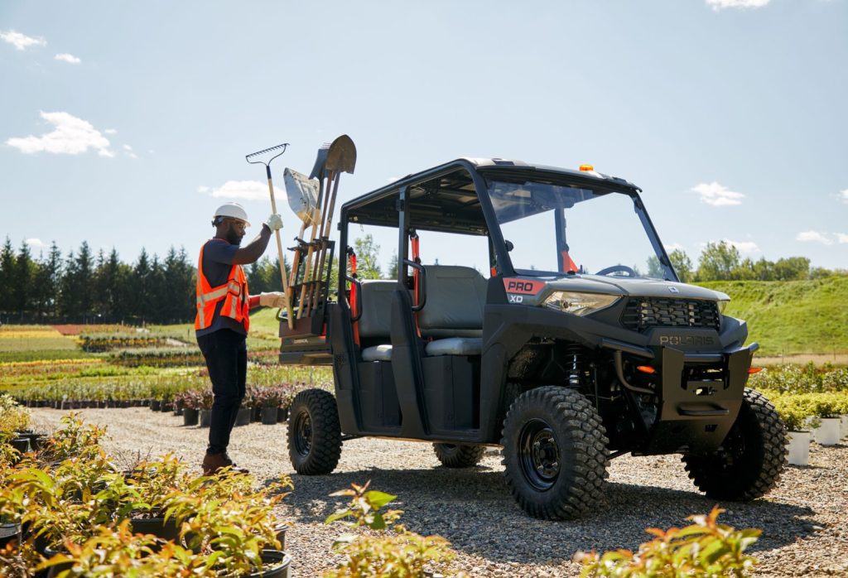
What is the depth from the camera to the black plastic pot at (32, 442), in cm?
630.5
